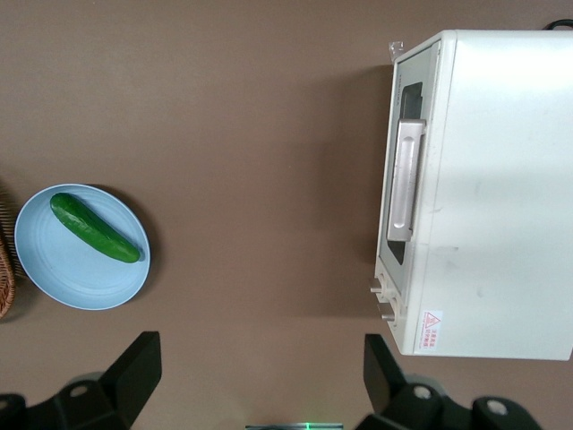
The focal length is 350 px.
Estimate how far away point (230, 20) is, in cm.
50.0
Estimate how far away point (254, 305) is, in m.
0.629
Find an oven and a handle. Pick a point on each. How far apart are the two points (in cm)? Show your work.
Oven: at (492, 198), depth ≈ 35.7 cm
Handle: at (404, 179), depth ≈ 36.9 cm
Gap in the image plane ≈ 9.1 cm
Depth gap = 36.9 − 35.7 = 1.2 cm
Total distance = √(gap in the image plane² + depth gap²) = √(9.1² + 1.2²) = 9.2 cm
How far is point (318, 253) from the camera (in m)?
0.601
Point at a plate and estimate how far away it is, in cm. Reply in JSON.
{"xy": [64, 269], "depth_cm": 60.1}
